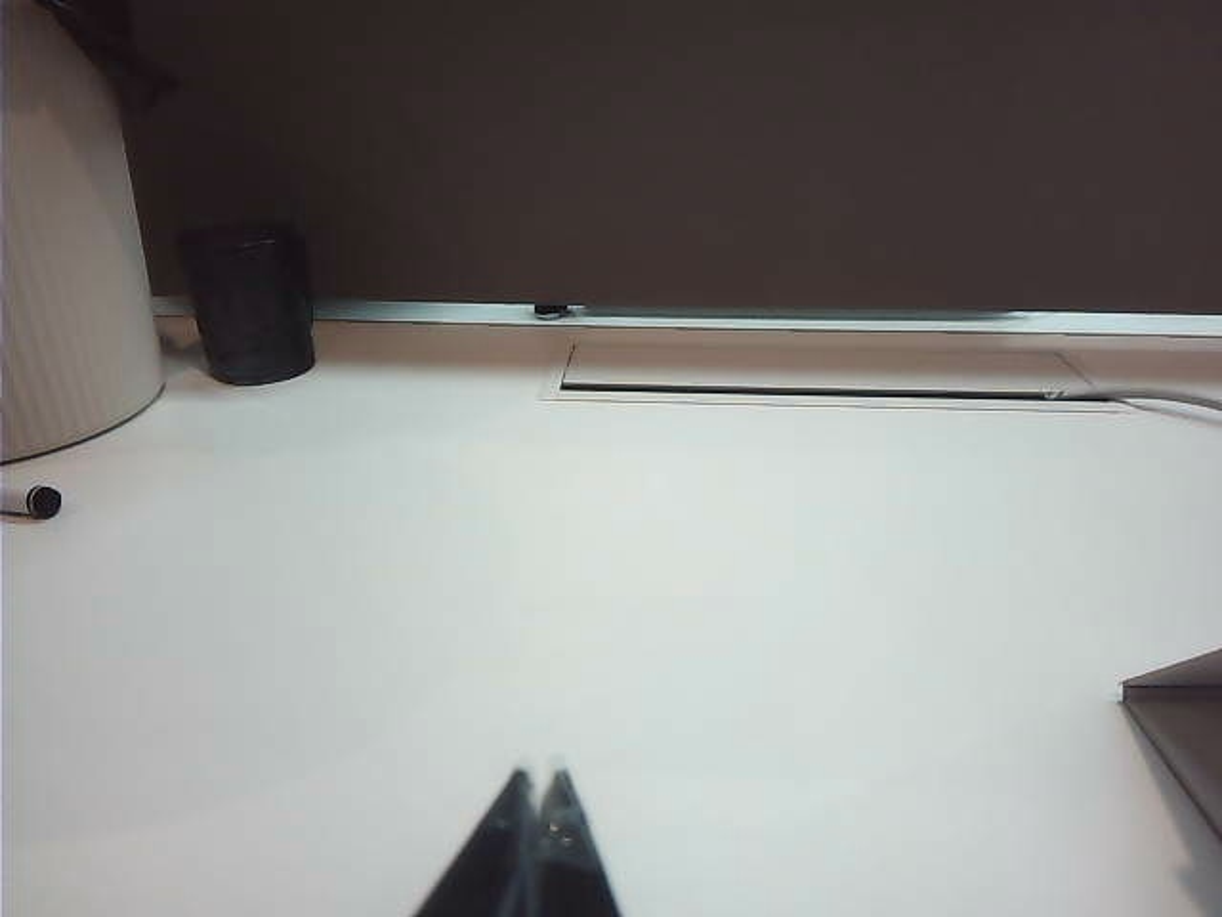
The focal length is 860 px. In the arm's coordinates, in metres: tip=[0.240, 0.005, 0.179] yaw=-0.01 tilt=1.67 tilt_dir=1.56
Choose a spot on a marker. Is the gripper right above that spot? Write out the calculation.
Marker: pixel (29, 503)
Where the gripper would land: below the picture
Gap right in the picture ≈ -0.290 m
Gap up in the picture ≈ 0.319 m
Picture right, in the arm's axes = (cos(yaw), sin(yaw)) = (cos(-0.01), sin(-0.01)) = (1.000, -0.010)
Picture up, in the arm's axes = (-sin(yaw), cos(yaw)) = (0.010, 1.000)
Move = gap right · picture right + gap up · picture up = -0.290 · (1.000, -0.010) + 0.319 · (0.010, 1.000) = (-0.287, 0.322) m
Target = tip + move = (0.240, 0.005) + (-0.287, 0.322) = (-0.047, 0.327) m
Distance to move = √((-0.287)² + 0.322²) = 0.431 m
Lined up (within 0.02 m)? 0.431 ≥ 0.02, so no
